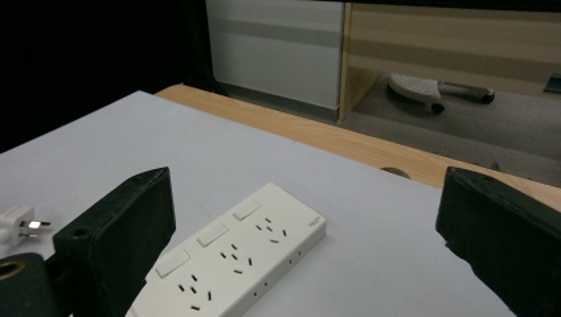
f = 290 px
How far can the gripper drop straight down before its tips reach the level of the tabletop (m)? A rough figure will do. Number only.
0.18
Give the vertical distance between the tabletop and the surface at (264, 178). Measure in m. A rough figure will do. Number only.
0.00
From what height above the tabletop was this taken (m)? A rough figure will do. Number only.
0.26
